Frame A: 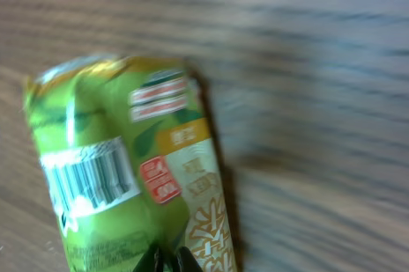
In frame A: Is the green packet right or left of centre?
Left.

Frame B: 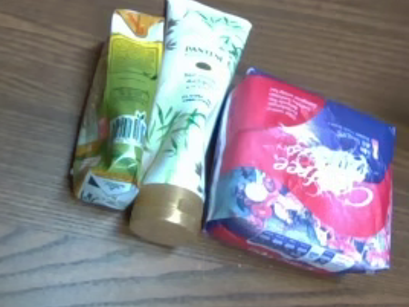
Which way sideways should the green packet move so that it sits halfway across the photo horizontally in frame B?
Right.

